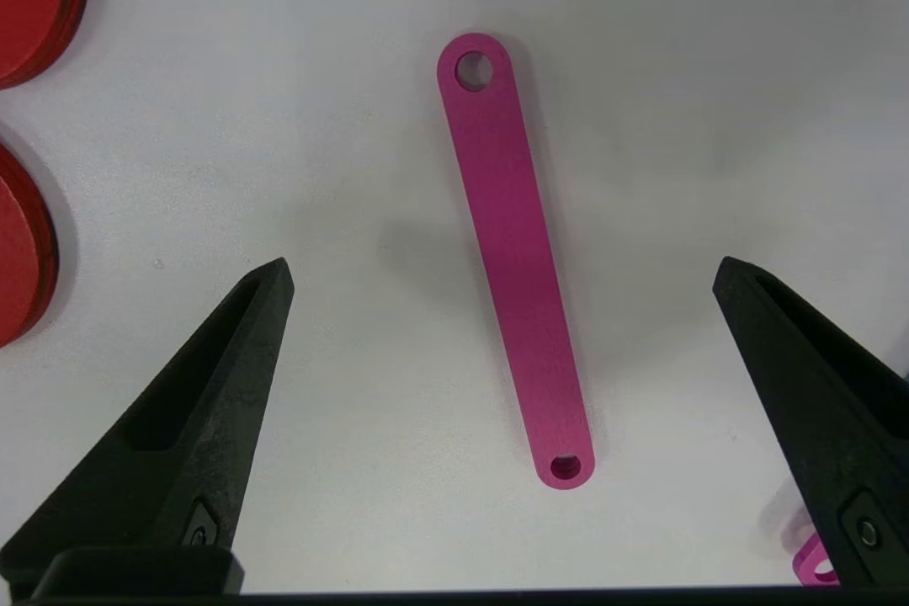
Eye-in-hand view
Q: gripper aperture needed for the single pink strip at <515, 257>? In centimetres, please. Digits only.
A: 1.8
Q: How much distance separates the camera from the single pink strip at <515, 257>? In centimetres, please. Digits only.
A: 14.2
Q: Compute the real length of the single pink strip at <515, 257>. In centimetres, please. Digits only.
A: 12.6
